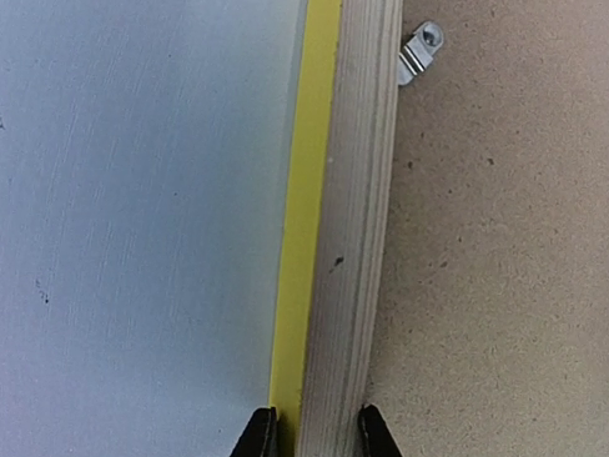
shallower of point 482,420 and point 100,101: point 100,101
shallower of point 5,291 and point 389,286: point 5,291
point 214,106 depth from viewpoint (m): 0.09
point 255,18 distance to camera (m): 0.09
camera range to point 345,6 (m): 0.09
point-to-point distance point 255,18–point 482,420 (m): 0.14
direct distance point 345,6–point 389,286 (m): 0.07
